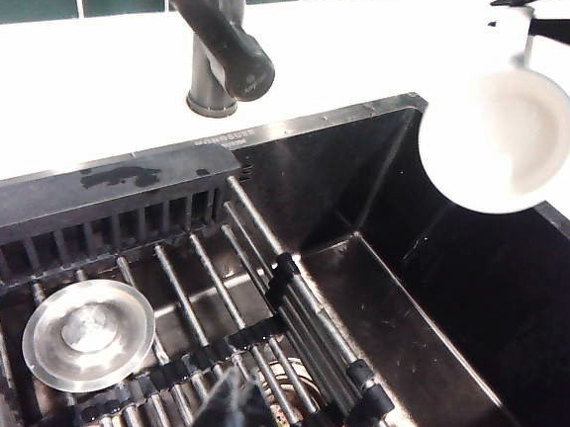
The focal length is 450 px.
Measure how far the spot at pixel [165, 123] and the spot at pixel [293, 147] are from each other. [centimetres] A rough figure will do.
12

Give the range difference of the spot at pixel [356, 42] relative to the spot at pixel [293, 147]. [centimetres] A rough figure will do.
15

Which is farther from the spot the photo was taken from, the spot at pixel [348, 173] or the spot at pixel [142, 15]?
spot at pixel [348, 173]

The spot at pixel [543, 304] and the spot at pixel [348, 173]: distance? [centimetres] A rough figure will do.
23

How far is the spot at pixel [165, 123] from me, looking through this camera? [centimetres] A rough figure will do.
40

How far does the camera sit from the spot at pixel [543, 304]? [centimetres] A rough figure will do.
43

What's the camera depth reading for the spot at pixel [358, 186]? [centimetres] A rough figure will do.
55

